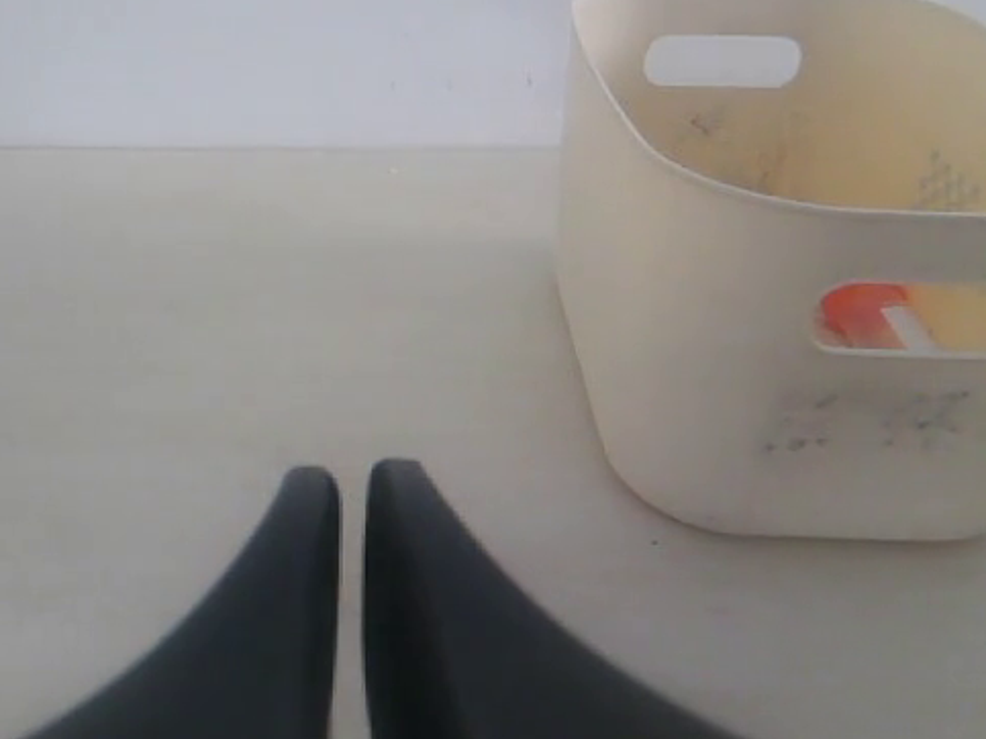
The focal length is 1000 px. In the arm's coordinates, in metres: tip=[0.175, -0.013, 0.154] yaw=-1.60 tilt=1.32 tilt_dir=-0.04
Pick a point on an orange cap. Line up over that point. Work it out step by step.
Orange cap: at (870, 309)
Spot straight below the gripper: below the image
Offset right in the image ≈ 0.245 m
Offset up in the image ≈ 0.310 m
Image right, in the arm's axes = (cos(yaw), sin(yaw)) = (cos(-1.60), sin(-1.60)) = (-0.029, -1.000)
Image up, in the arm's axes = (-sin(yaw), cos(yaw)) = (1.000, -0.029)
Move = offset right × image right + offset up × image up = 0.245 × (-0.029, -1.000) + 0.310 × (1.000, -0.029) = (0.303, -0.254) m
New position = tip + move = (0.175, -0.013) + (0.303, -0.254) = (0.478, -0.267) m
Distance to move = √(0.303² + (-0.254)²) = 0.395 m
Already lined up (within 0.02 m)? 0.395 ≥ 0.02, so no
